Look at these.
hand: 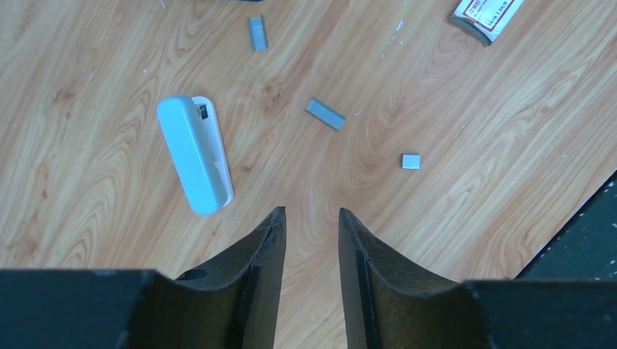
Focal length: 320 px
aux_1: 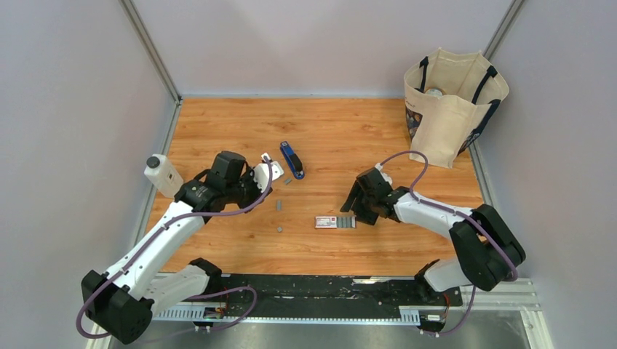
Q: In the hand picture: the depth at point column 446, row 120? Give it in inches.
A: 10.5
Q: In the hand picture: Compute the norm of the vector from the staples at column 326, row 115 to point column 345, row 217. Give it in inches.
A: 6.4
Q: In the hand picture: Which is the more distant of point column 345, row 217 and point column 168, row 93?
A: point column 168, row 93
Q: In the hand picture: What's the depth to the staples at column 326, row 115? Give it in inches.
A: 11.0
